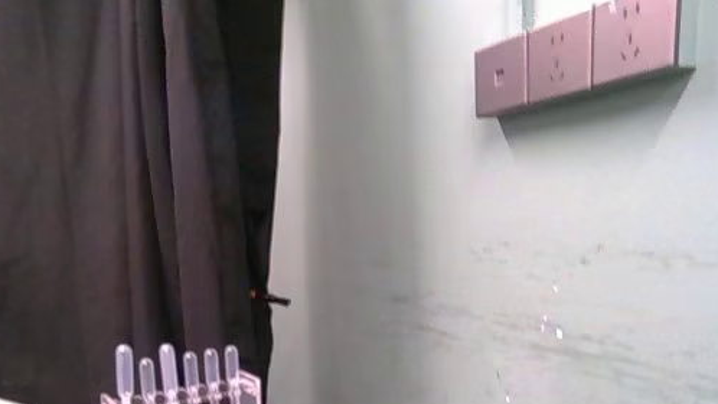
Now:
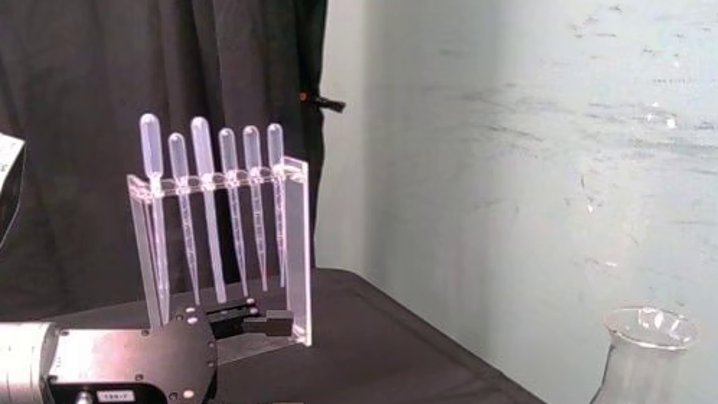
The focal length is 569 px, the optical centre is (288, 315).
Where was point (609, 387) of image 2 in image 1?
out of view
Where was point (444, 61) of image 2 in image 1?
[374, 268]
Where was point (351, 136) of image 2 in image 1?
[297, 324]
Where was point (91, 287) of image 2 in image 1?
out of view
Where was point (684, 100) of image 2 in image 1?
[565, 316]
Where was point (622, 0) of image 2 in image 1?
[507, 237]
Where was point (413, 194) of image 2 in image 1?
[354, 378]
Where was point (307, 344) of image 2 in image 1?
out of view
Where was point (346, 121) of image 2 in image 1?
[292, 312]
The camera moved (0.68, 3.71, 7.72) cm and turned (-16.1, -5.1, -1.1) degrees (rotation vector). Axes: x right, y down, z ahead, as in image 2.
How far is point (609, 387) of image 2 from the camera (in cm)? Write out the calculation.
Same point in image 1: out of view, so can't triangulate
Depth by eye ~ 29.5 cm
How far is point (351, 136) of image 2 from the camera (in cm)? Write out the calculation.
Same point in image 1: (297, 324)
Lens distortion: small
Without the rotation = (297, 324) rotated by (16.1, 5.1, 1.1) degrees = (351, 161)
Disparity in y = 161 - 136 = 25 px
Pixels from centre = 161 - 315 = -154 px
Depth = (focal length * move down - pixels from centre * move ahead) / disparity = (569 * 3.71 - (-154) * 7.72) / 25 = (2110.99 - (-1188.88)) / 25 = 3299.87 / 25 = 132.0 cm
